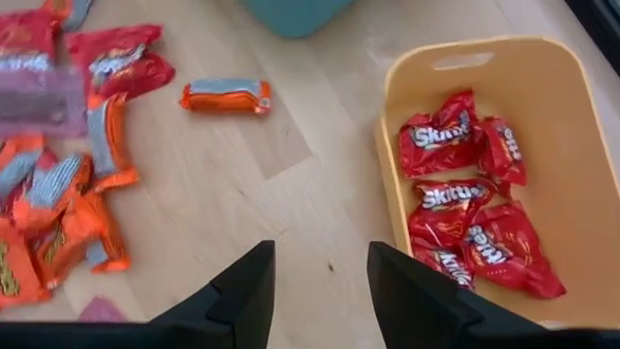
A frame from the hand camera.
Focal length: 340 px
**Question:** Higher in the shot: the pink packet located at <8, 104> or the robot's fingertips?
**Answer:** the pink packet located at <8, 104>

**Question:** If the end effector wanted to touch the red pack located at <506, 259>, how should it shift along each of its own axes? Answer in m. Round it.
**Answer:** right by 0.16 m, down by 0.09 m, forward by 0.13 m

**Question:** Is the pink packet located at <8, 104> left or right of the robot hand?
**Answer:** left

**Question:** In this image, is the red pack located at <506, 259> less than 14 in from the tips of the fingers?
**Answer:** yes

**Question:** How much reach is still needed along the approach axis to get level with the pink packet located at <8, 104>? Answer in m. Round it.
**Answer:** 0.20 m

